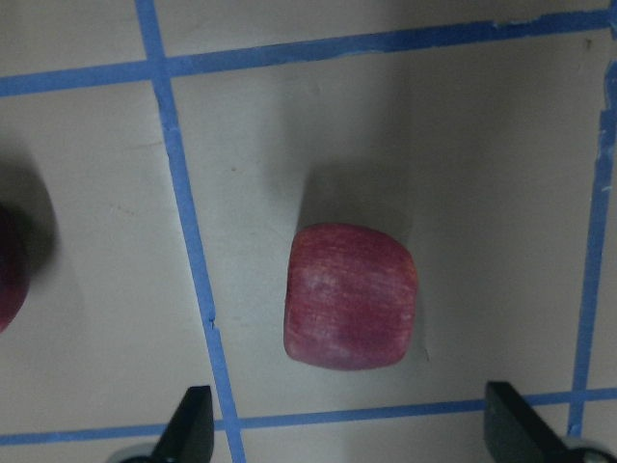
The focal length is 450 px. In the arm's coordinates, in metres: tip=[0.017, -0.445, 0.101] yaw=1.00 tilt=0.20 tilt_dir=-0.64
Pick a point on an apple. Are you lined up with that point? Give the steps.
Apple: pixel (352, 279)
Going straight down, the gripper lands at: (339, 320)
Gap right in the picture ≈ 0.006 m
Gap up in the picture ≈ 0.018 m
Picture right, in the arm's axes = (cos(yaw), sin(yaw)) = (cos(1.00), sin(1.00)) = (0.540, 0.841)
Picture up, in the arm's axes = (-sin(yaw), cos(yaw)) = (-0.841, 0.540)
Move = gap right × picture right + gap up × picture up = 0.006 × (0.540, 0.841) + 0.018 × (-0.841, 0.540) = (-0.012, 0.015) m
New position = tip + move = (0.017, -0.445) + (-0.012, 0.015) = (0.005, -0.430) m
Distance to move = √((-0.012)² + 0.015²) = 0.019 m
Lined up (within 0.02 m)? 0.019 < 0.02, so yes
